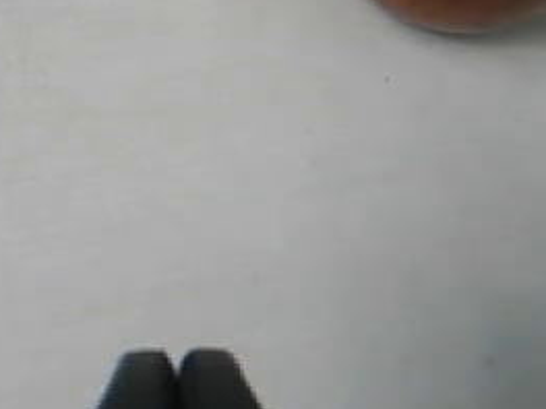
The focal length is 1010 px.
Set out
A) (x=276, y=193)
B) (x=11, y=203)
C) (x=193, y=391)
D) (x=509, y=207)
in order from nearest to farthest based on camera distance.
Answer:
(x=193, y=391) → (x=11, y=203) → (x=276, y=193) → (x=509, y=207)

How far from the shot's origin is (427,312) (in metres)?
0.27

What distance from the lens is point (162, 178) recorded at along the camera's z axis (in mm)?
254

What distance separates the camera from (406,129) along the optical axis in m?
0.28

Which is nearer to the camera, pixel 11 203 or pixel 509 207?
pixel 11 203

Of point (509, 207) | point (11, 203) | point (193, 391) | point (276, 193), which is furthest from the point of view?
point (509, 207)

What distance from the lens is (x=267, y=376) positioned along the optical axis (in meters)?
0.25

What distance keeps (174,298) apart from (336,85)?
0.07 metres

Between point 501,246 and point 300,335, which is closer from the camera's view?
point 300,335

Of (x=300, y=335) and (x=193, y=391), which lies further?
(x=300, y=335)

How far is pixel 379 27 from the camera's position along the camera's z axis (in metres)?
0.28

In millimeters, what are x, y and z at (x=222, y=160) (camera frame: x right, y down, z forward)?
(-13, -11, 260)

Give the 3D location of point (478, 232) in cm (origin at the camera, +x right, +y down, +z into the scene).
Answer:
(5.4, 0.7, 28.1)

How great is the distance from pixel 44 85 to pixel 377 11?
95 mm

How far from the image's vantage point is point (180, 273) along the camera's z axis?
0.824 ft

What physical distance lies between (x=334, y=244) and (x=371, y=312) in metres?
0.02

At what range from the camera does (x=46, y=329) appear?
0.780 ft

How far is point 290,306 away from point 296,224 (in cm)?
2.1

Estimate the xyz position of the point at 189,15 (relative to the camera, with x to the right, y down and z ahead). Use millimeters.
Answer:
(-22, -50, 264)

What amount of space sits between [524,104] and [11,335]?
0.507ft

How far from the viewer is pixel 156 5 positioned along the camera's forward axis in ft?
0.86

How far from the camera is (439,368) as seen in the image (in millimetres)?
270

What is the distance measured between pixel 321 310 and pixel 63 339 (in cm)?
6.6
